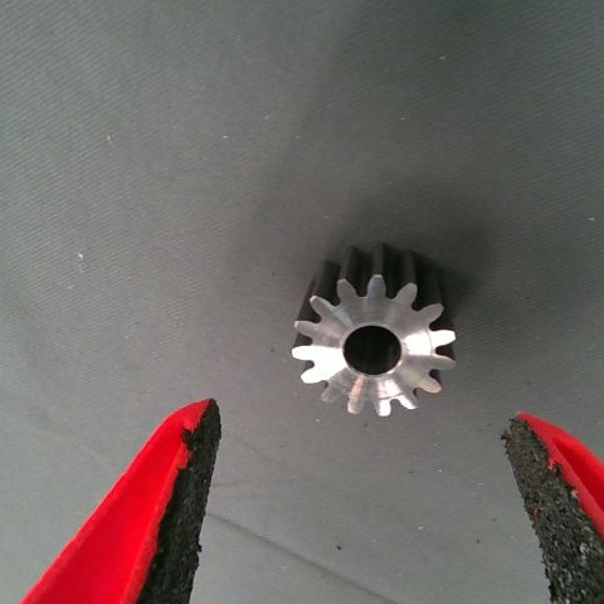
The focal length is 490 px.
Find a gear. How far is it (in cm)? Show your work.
Location: (374, 350)
Endpoints: (296, 323), (455, 337)
Apparent span = sqrt((455 - 296)**2 + (337 - 323)**2) = 160 px
Actual span ~ 3.9 cm
Distance from the camera = focal length * actual span / apparent span = 490 * 3.9 / 160 = 11.9 cm
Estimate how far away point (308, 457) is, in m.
0.17
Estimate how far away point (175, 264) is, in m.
0.15
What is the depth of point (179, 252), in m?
0.14
